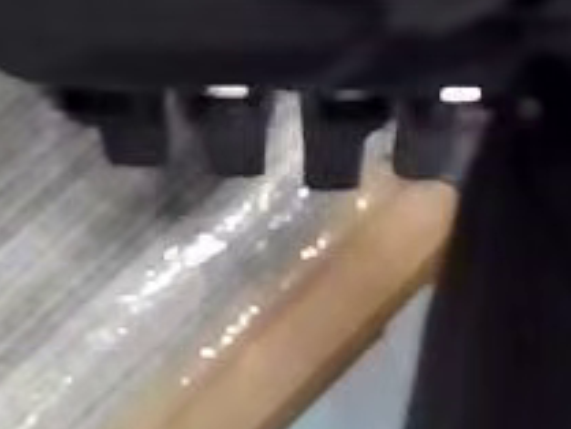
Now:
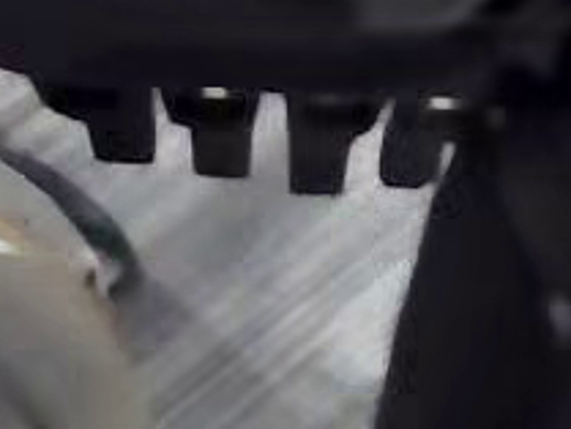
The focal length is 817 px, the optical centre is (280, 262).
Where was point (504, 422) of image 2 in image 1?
on the gripper
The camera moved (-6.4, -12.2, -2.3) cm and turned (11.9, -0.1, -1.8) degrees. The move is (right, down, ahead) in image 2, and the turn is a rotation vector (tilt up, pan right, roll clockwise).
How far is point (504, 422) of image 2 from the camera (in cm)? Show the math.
Same point in image 1: it moves with the camera, so can't triangulate
Estimated depth ≈ 5.6 cm
